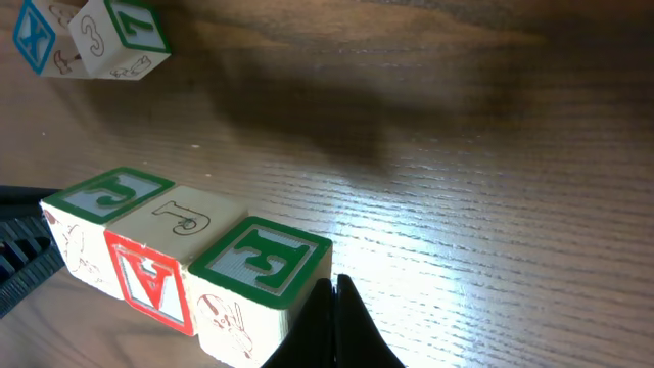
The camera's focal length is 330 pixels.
L/R of the blue-faced cube at x=44, y=42 w.r.t. gripper: Left.
axial distance tip to the blue-faced cube at x=44, y=42: 11.5 centimetres.
gripper-frame up/down to the blue-faced cube at x=44, y=42: 6.6 centimetres up.
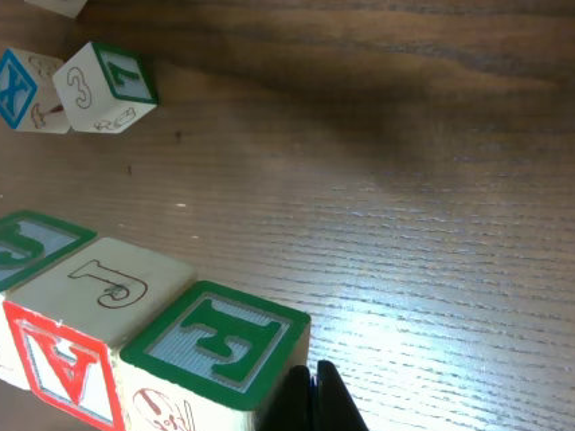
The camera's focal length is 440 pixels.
L/R of the blue-faced cube at x=22, y=91 w.r.t. gripper: Left.
axial distance tip to the blue-faced cube at x=22, y=91: 15.1 centimetres.
gripper-frame up/down to the blue-faced cube at x=22, y=91: 4.9 centimetres up.
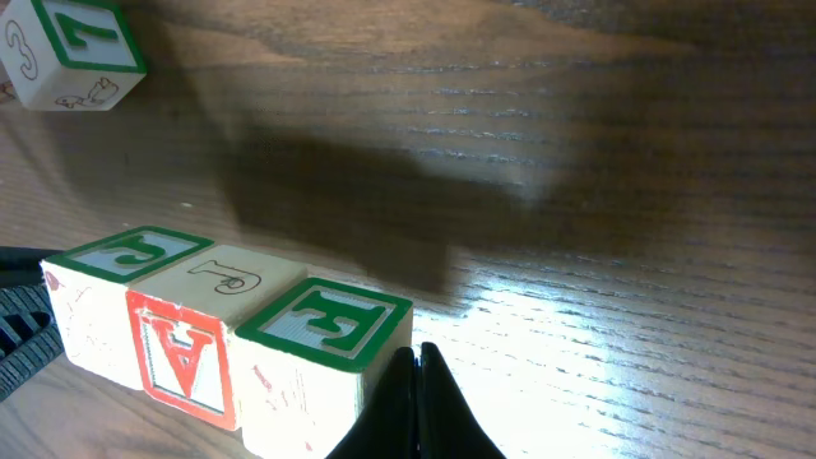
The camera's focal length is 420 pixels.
L/R of the green-bordered block at x=92, y=273 w.r.t. gripper: Left.
axial distance tip to the green-bordered block at x=92, y=273: 1.1 centimetres.
gripper-frame up/down to the green-bordered block at x=92, y=273: 2.1 centimetres up.
